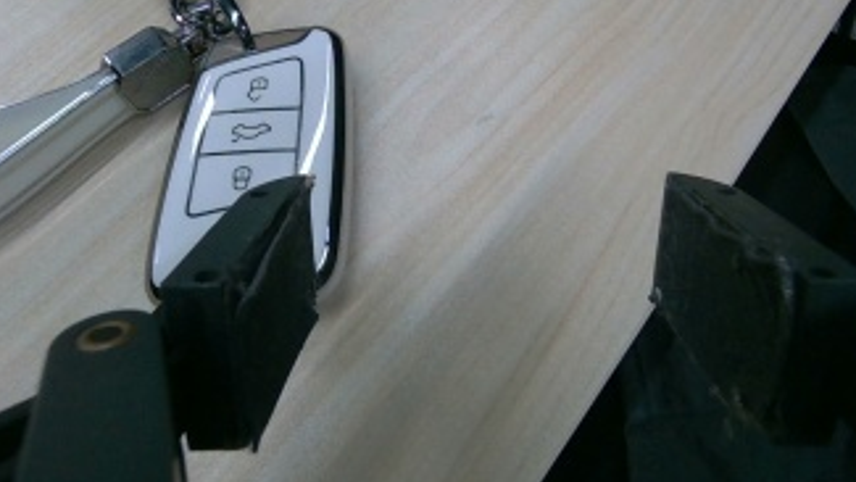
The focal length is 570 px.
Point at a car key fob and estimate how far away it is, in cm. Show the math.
Position in the image: (262, 130)
Edge pixels: (172, 160), (343, 160)
Apparent span = 343 - 172 = 171 px
Actual span ≈ 3.7 cm
Depth = focal length * actual span / apparent span = 570 * 3.7 / 171 = 12.3 cm
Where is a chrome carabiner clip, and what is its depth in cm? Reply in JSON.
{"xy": [206, 14], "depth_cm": 14.5}
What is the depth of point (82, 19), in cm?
15.3
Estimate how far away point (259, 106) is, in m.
0.127
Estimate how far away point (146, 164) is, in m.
0.137
